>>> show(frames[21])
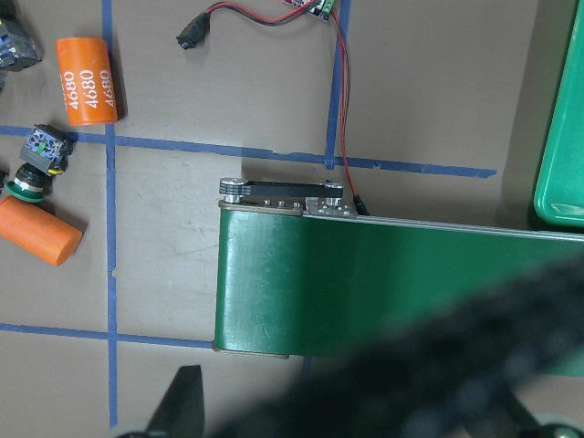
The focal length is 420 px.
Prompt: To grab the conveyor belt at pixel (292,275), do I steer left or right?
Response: left

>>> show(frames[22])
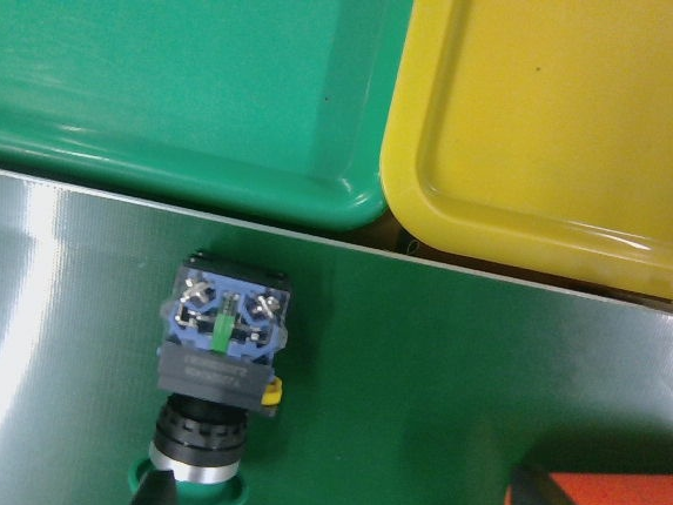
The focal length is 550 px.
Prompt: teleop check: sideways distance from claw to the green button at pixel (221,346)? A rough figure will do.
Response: 4cm to the left

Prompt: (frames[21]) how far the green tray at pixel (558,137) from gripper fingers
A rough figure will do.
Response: 40cm

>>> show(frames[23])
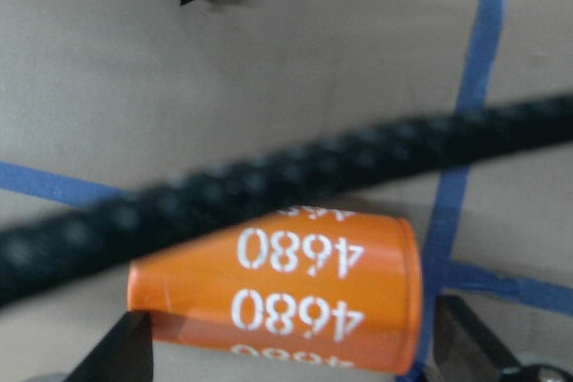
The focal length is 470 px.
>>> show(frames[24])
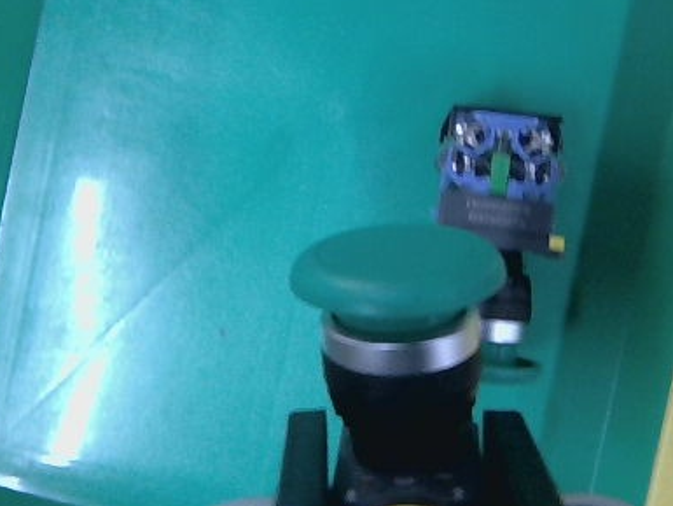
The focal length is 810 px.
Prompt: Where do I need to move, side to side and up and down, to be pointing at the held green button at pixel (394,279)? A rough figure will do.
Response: 0cm to the left; 4cm up

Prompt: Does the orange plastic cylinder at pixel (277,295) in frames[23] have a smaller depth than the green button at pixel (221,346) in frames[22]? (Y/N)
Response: Y

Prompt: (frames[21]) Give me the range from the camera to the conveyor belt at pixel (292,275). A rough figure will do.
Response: 43cm

